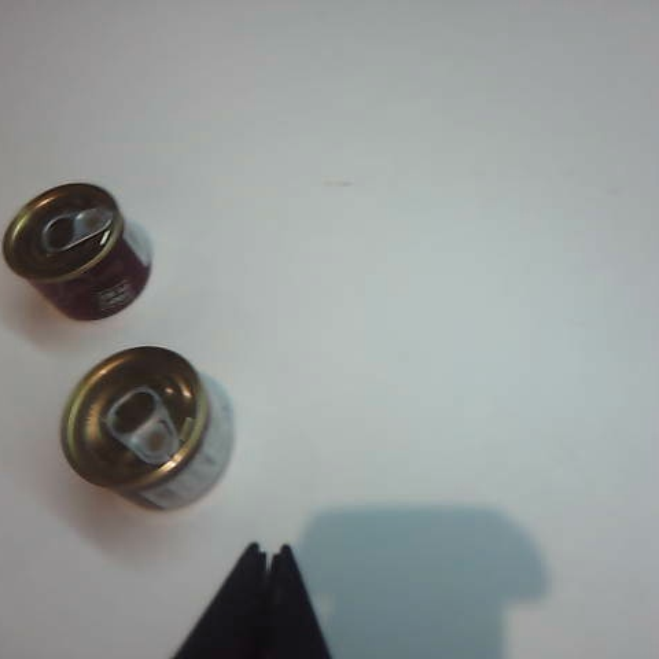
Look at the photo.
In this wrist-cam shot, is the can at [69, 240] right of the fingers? nope
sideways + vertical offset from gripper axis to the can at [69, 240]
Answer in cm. It's 11.1 centimeters to the left and 3.1 centimeters down in the gripper's frame.
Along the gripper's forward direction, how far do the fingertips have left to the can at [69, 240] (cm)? Roughly 19.3 centimeters ahead of the tips.
